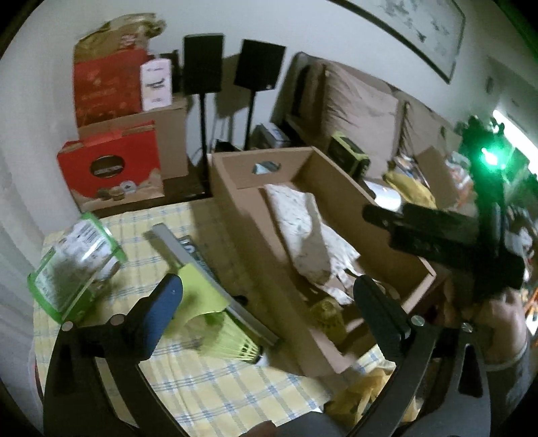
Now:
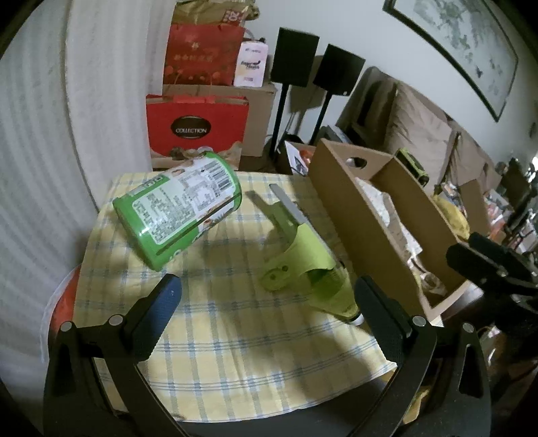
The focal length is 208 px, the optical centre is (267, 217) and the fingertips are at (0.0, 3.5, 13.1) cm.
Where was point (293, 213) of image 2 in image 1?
[176, 254]
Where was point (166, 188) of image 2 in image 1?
[53, 261]
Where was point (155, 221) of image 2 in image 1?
[51, 294]
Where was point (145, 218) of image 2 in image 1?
[44, 292]
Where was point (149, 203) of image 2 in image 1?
[44, 279]
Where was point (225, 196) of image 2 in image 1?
[103, 255]
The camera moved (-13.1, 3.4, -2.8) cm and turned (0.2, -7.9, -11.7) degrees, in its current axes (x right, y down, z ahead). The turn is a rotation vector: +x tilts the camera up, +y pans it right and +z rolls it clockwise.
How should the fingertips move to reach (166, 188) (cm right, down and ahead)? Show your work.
In image 1: (53, 261)
Lens distortion: too large to triangulate
Depth ≈ 20.6 cm
Right of the camera ≈ -11.0 cm
Down from the camera ≈ -3.2 cm
Offset = (right, down, depth) - fingertips = (-11.0, -3.2, 20.6) - (0.0, 3.5, 13.1) = (-11.0, -6.7, 7.5) cm
Is that point where the fingertips would close? no
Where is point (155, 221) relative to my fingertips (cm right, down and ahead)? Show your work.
In image 1: (51, 294)
Lens distortion: too large to triangulate
Depth ≈ 18.7 cm
Right of the camera ≈ -11.3 cm
Down from the camera ≈ 0.5 cm
Offset = (right, down, depth) - fingertips = (-11.3, 0.5, 18.7) - (0.0, 3.5, 13.1) = (-11.3, -3.0, 5.6) cm
Is that point where the fingertips would close? no
